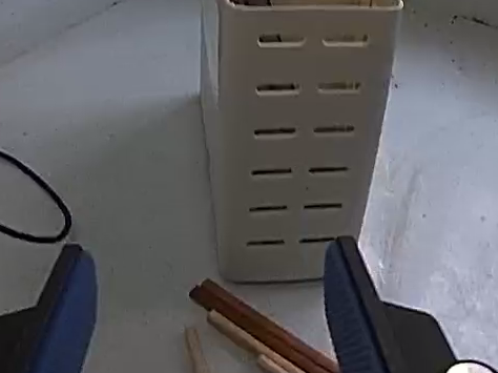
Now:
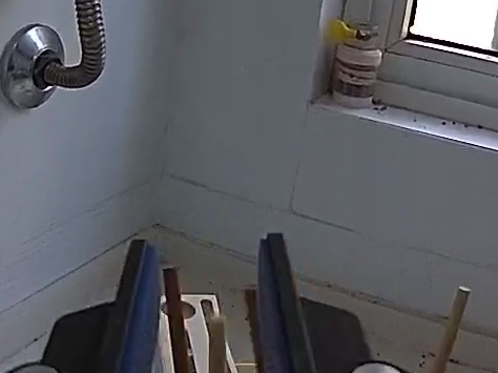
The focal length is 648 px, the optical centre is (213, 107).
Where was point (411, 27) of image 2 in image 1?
out of view
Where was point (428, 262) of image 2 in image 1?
out of view
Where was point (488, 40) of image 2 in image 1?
out of view
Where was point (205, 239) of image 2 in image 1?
out of view
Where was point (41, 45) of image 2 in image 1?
out of view
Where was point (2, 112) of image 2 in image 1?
out of view
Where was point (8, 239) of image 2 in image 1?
out of view
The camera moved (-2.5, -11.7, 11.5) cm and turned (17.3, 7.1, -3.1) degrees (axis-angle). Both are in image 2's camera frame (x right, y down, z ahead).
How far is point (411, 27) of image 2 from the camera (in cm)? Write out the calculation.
Match in image 1: out of view, so can't triangulate
Depth ≈ 63.2 cm
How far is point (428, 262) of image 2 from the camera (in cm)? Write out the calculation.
Match in image 1: out of view, so can't triangulate
Depth ≈ 57.0 cm
